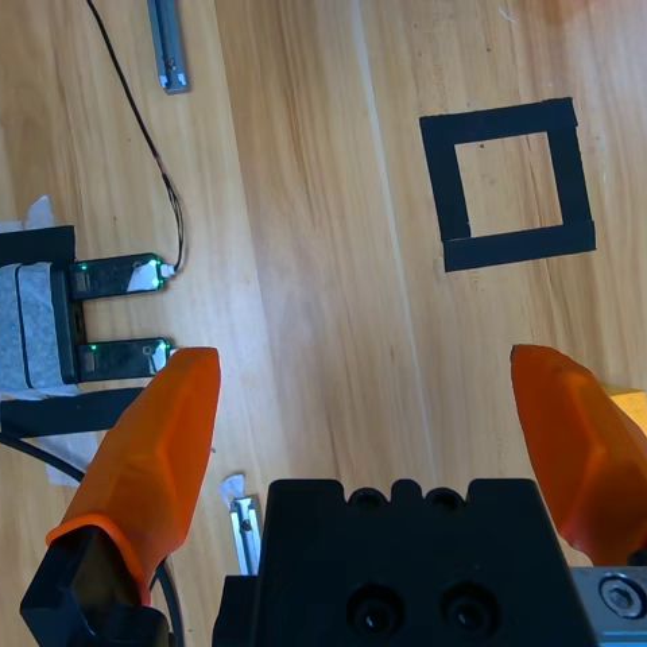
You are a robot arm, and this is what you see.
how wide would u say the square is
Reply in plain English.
Side to side, the width of the square is about 10.3 cm.
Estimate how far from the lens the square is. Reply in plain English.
The square lies at roughly 34.4 cm from the camera.
